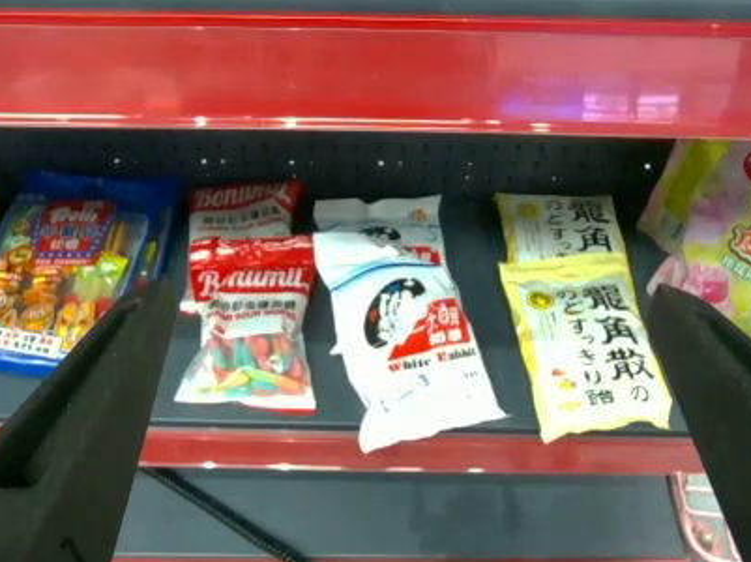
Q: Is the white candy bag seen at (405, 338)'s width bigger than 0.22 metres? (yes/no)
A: No.
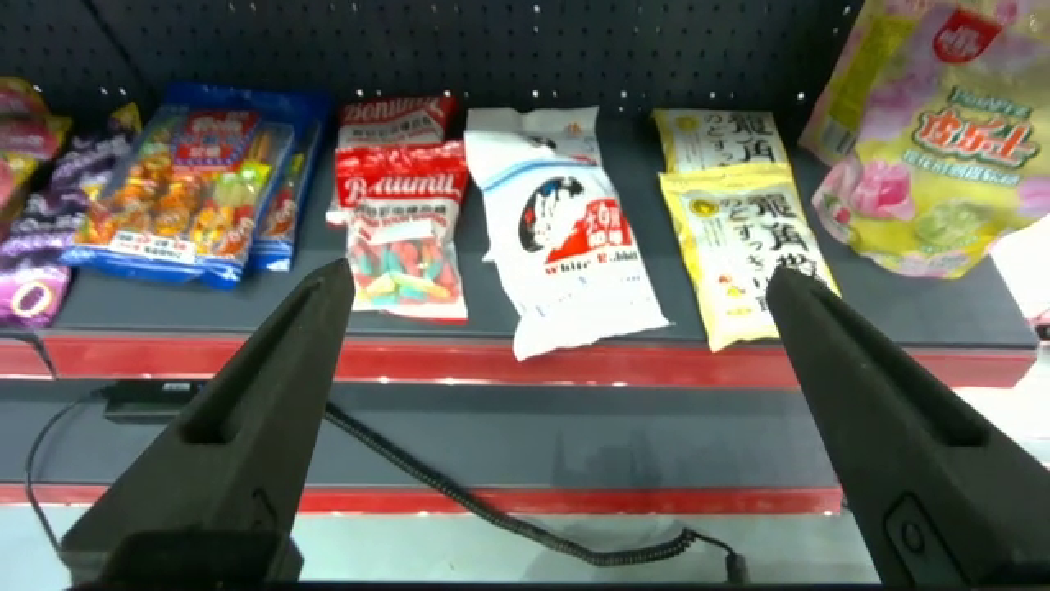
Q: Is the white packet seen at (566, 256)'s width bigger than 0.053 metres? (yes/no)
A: Yes.
